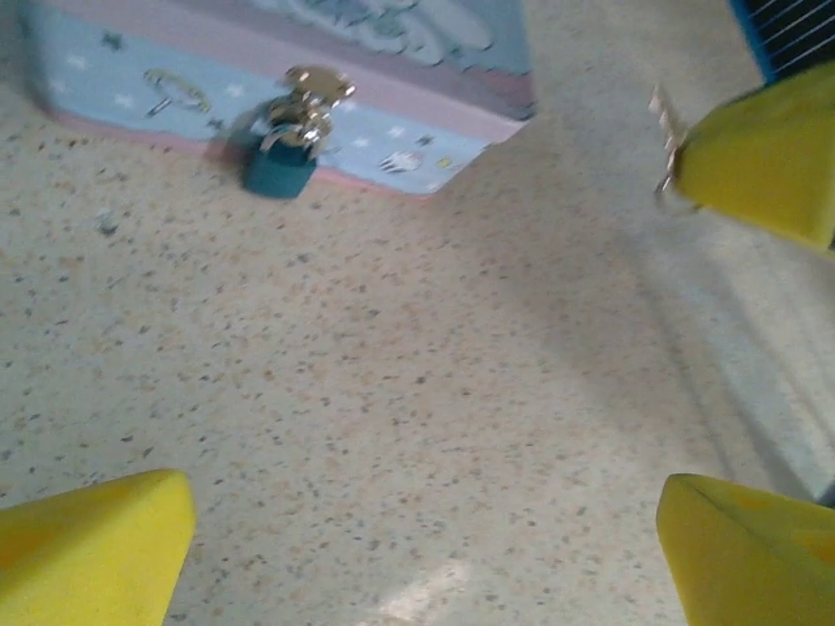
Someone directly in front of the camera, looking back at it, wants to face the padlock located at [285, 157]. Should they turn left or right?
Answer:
right
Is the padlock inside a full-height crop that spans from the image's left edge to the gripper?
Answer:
yes
